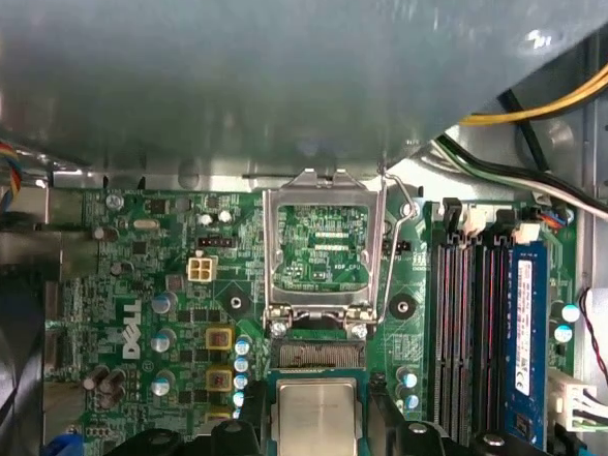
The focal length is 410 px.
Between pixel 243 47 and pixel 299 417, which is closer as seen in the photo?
pixel 243 47

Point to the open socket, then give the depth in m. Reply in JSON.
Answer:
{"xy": [320, 356], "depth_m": 0.173}

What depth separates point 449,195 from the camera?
0.649 feet

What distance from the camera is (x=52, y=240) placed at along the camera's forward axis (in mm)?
151

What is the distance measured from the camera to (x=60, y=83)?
79 millimetres

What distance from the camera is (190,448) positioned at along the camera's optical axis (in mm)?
100

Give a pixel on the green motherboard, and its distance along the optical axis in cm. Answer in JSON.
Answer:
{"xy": [150, 282], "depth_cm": 18.2}

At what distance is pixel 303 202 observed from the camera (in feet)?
0.535

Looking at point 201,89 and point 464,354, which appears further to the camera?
point 464,354

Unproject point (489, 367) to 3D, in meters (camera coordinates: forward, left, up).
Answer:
(0.181, -0.082, -0.062)

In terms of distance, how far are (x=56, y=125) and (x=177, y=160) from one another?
0.051m

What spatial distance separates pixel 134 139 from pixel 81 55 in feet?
0.195

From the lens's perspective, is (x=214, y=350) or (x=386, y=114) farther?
(x=214, y=350)

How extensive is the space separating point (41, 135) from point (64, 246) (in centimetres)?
4.9

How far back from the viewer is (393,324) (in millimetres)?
186

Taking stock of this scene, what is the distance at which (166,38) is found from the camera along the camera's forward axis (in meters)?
0.061

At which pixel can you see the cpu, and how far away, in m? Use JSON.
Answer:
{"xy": [316, 422], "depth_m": 0.149}

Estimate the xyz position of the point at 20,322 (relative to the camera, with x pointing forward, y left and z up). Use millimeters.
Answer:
(122, 87, -29)

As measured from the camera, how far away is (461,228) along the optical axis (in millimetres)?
178

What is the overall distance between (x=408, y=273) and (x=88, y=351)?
14.9 centimetres
